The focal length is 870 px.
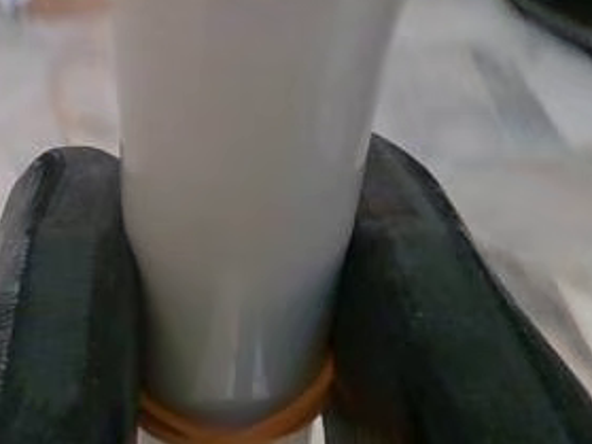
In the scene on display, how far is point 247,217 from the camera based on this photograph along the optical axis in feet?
0.225

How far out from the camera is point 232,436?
0.281ft

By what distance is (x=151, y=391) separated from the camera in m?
0.085

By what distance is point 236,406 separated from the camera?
0.275 feet

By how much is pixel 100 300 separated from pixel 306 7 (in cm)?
2.8

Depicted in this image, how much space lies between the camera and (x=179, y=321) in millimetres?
77

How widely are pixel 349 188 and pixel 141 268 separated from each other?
0.019 meters

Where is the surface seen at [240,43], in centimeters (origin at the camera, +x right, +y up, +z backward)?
(-0.4, 1.2, -5.9)

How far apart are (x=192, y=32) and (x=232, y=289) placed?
0.079 feet

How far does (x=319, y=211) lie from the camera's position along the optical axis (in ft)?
0.234

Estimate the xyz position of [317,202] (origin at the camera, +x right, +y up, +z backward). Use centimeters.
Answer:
(0.2, 0.2, -7.0)

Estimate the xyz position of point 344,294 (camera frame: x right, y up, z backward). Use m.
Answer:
(0.004, -0.006, -0.082)

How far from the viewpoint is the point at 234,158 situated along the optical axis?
6.5 centimetres

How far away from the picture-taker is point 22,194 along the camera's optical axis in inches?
3.20

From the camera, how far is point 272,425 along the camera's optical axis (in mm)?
88
